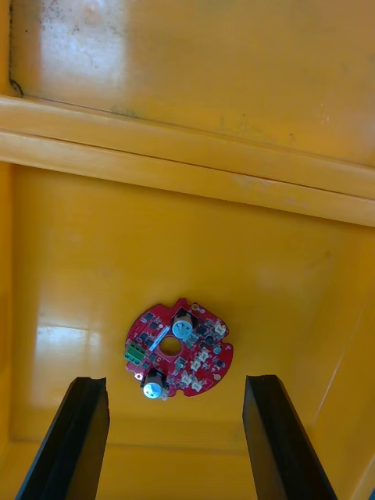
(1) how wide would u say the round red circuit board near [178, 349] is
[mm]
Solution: I'd put it at 91mm.
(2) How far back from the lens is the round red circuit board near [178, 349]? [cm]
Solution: That's 26.6cm.
